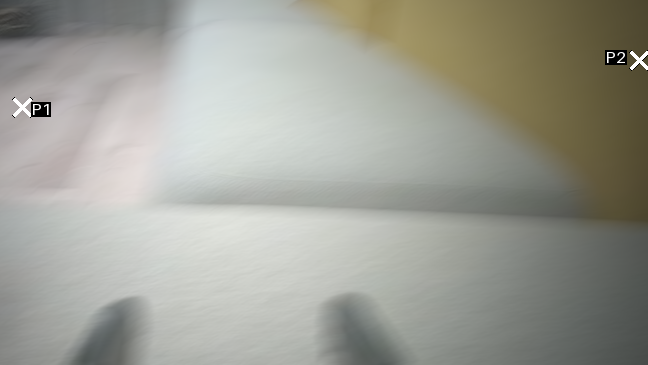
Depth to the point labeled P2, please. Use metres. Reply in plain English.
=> The point labeled P2 has a depth from the camera of 0.71 m.
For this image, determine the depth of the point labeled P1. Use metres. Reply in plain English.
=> Measured from the camera, the point labeled P1 is 1.68 m away.
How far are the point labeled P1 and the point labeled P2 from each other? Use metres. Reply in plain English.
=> The real-world distance between the point labeled P1 and the point labeled P2 is approximately 1.77 m.
